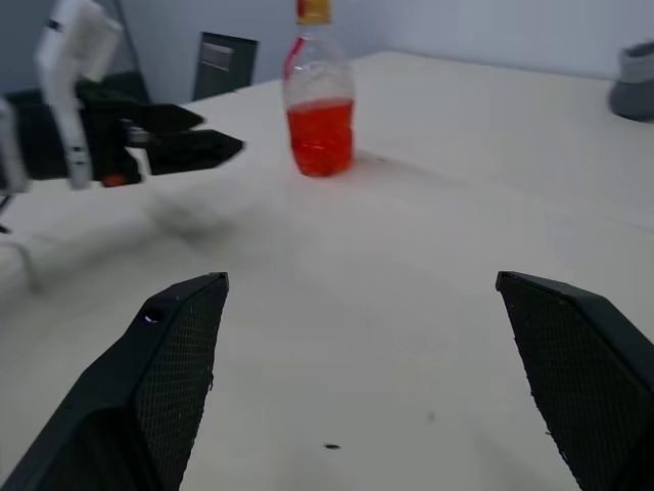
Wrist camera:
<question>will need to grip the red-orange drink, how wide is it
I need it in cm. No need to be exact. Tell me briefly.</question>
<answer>Something like 6 cm.</answer>
